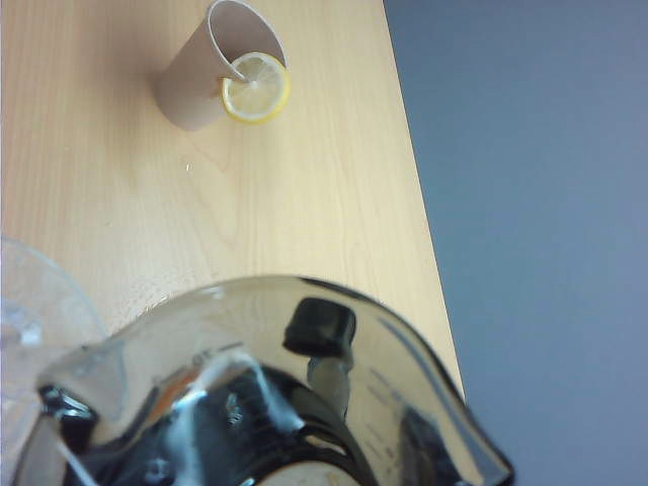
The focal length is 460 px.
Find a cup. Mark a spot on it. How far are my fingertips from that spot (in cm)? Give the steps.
Where the fingertips would meet: pixel (286, 420), depth ≈ 9.6 cm
Cup: pixel (233, 30), depth ≈ 37.2 cm
Ahead = object depth − fingertip depth = 37.2 − 9.6 = 27.6 cm
Right of the fingertips ≈ -6.9 cm
Down from the fingertips ≈ -20.6 cm
Distance = √(ahead² + right² + down²) = √(27.6² + (-6.9)² + (-20.6)²) = 35.1 cm
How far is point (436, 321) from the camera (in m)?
0.631
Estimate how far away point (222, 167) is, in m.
0.419
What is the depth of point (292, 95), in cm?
53.4
